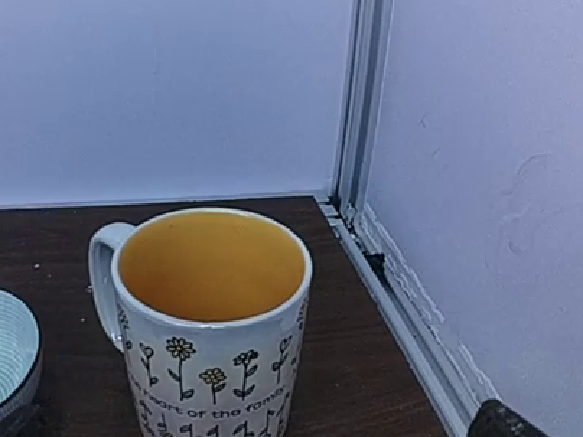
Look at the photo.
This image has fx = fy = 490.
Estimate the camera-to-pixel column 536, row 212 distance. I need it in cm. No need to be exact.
Pixel column 536, row 212 is at a depth of 29 centimetres.

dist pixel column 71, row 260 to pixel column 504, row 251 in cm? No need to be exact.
Between pixel column 71, row 260 and pixel column 504, row 251, the distance is 35 centimetres.

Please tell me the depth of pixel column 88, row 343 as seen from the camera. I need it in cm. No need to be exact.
The camera is separated from pixel column 88, row 343 by 31 centimetres.

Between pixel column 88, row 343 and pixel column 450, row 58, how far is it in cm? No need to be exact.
The Euclidean distance from pixel column 450, row 58 to pixel column 88, row 343 measures 35 centimetres.

